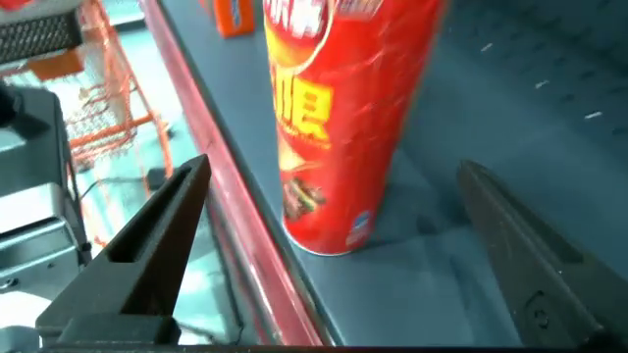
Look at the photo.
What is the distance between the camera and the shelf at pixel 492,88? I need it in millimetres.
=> Roughly 349 millimetres.
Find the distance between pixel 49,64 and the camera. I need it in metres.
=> Roughly 0.592 metres.
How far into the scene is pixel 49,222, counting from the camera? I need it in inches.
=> Roughly 13.7 inches.
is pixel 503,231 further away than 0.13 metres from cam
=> Nope.
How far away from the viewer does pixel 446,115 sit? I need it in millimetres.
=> Roughly 324 millimetres.
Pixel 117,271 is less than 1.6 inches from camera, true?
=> Nope.
